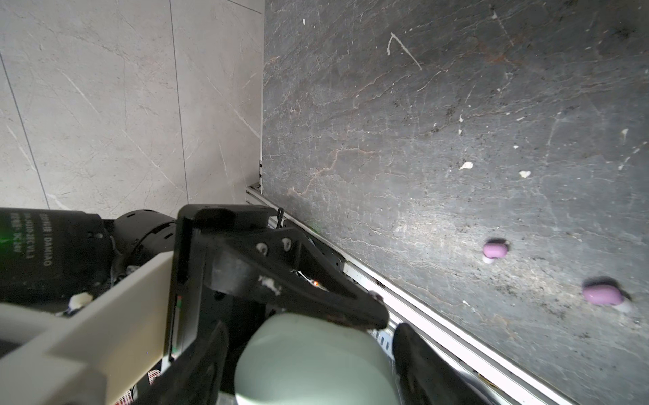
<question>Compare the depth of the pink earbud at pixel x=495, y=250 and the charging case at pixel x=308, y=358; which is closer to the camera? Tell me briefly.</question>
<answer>Closer: the charging case</answer>
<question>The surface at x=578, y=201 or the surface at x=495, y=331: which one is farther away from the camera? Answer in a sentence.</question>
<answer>The surface at x=495, y=331 is farther.</answer>
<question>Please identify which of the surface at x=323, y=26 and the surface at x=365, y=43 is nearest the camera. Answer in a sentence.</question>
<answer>The surface at x=365, y=43 is closest.</answer>
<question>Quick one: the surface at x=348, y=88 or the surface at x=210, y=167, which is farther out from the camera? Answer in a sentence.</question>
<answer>The surface at x=210, y=167 lies farther out.</answer>
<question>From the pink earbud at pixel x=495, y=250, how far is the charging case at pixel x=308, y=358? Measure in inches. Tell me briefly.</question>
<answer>About 10.5in.</answer>
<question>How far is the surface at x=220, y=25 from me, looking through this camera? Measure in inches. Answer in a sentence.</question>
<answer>The depth is 21.5in.</answer>
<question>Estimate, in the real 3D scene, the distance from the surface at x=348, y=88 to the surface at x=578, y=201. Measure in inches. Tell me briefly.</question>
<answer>About 12.1in apart.</answer>
